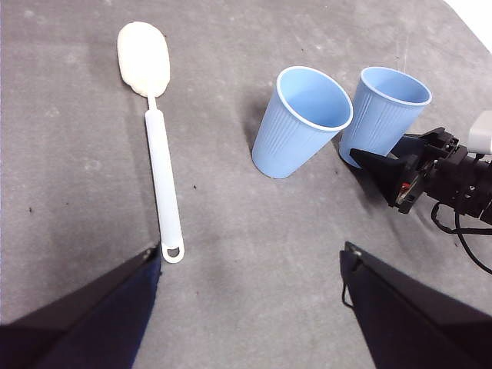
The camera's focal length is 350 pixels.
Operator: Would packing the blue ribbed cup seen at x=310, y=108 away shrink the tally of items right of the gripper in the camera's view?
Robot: Yes
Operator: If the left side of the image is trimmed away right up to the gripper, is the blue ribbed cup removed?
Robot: No
